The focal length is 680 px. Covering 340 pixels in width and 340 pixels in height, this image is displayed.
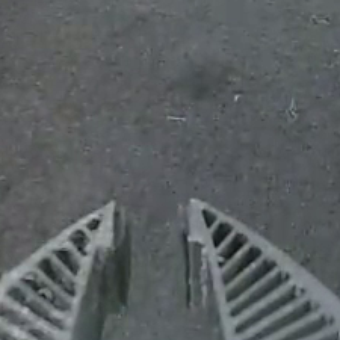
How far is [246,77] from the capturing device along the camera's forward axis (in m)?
0.259

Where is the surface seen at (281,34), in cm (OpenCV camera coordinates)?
(4.5, -5.5, 27.1)

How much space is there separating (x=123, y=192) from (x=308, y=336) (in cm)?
13.6

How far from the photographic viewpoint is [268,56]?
265mm

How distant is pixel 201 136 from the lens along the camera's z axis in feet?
0.804

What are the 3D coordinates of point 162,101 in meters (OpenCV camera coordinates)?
(-0.003, -0.025, 0.255)

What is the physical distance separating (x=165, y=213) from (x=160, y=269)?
0.80 inches

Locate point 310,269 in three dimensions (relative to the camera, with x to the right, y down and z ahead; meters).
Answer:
(0.044, 0.031, 0.213)

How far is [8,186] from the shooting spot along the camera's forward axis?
9.41 inches

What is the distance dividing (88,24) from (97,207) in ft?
0.294

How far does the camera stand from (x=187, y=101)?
25.5cm

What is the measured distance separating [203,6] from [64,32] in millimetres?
59

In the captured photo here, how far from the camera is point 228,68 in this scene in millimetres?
262

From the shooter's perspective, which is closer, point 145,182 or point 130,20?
point 145,182

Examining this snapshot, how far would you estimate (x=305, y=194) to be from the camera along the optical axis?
22.8cm

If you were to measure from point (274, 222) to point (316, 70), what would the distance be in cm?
7.0

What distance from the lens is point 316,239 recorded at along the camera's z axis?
219mm

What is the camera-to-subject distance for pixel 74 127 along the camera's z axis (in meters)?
0.252

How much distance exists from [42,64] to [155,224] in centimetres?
8.7
